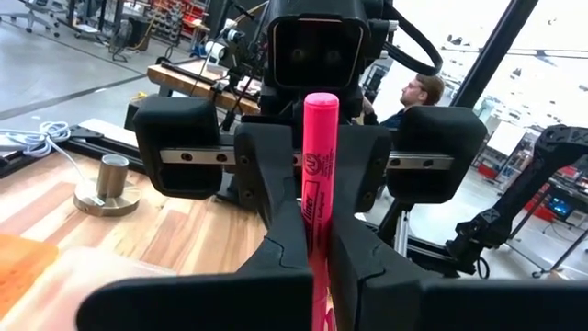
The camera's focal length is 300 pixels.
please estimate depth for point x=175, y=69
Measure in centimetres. 165.7 centimetres.
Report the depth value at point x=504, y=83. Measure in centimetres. 447.0 centimetres.
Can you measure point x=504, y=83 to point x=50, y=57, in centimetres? 625.2 centimetres.
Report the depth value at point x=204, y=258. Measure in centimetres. 47.3 centimetres.
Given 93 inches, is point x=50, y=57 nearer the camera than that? No.
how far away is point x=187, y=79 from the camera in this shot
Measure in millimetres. 1603 millimetres.
